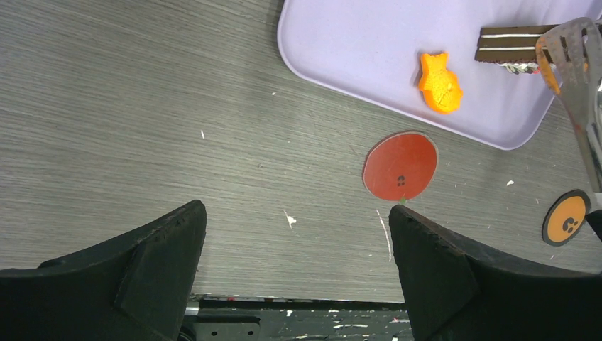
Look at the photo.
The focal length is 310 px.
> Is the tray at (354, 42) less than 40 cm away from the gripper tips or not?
yes
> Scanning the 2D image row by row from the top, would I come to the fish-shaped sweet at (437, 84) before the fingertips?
Yes.
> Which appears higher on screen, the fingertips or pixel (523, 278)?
The fingertips.
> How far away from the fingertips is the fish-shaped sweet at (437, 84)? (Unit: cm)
20.6 cm.
